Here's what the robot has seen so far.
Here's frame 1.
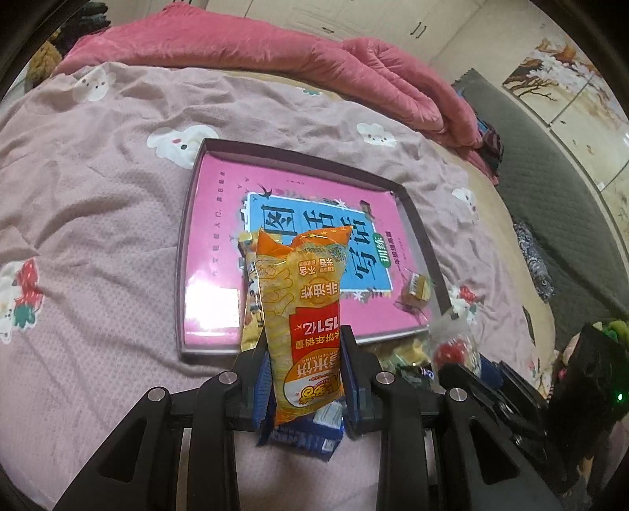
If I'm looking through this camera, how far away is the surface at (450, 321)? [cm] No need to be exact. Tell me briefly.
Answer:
About 14 cm from the camera.
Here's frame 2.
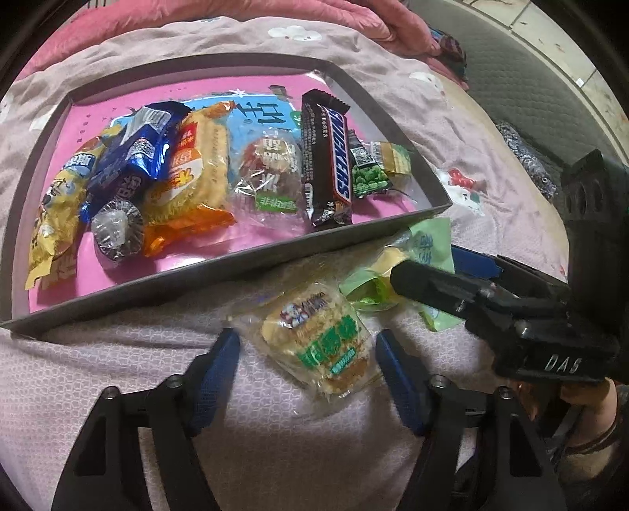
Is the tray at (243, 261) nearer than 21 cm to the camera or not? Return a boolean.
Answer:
true
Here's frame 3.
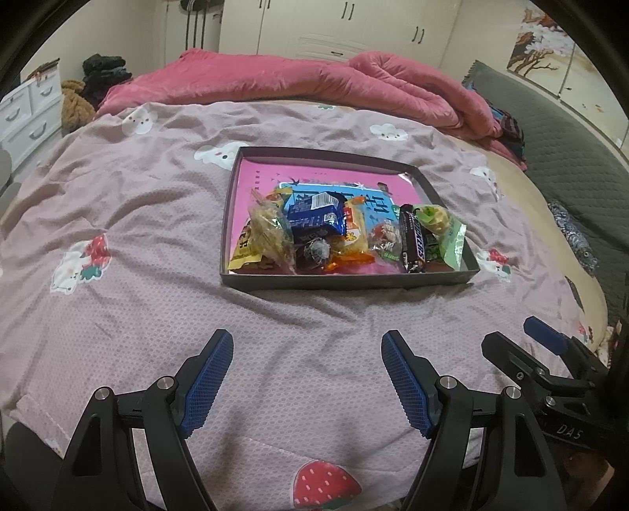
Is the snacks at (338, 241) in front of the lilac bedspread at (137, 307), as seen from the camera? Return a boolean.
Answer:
false
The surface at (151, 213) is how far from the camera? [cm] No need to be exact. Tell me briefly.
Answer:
25 cm or so.
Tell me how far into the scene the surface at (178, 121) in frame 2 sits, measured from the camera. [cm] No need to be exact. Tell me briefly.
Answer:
Around 10 cm.
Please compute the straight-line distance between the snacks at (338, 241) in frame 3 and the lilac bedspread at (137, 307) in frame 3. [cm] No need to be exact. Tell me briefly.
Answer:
roughly 20 cm
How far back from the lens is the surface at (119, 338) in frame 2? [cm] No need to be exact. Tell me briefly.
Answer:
Looks like 8 cm.
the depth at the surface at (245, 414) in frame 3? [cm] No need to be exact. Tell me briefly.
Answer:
It's about 15 cm away.
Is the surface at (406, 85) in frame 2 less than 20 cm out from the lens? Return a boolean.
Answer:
false
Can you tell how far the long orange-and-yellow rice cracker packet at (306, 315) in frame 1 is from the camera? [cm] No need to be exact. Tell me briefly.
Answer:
The depth is 9 cm.
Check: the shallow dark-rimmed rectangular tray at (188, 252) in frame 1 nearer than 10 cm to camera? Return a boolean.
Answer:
false
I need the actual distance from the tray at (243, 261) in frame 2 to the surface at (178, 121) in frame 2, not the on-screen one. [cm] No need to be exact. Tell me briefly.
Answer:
Somewhere around 9 cm.
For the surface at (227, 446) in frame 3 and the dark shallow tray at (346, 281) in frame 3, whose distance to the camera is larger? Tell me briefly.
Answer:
Probably the dark shallow tray at (346, 281) in frame 3.
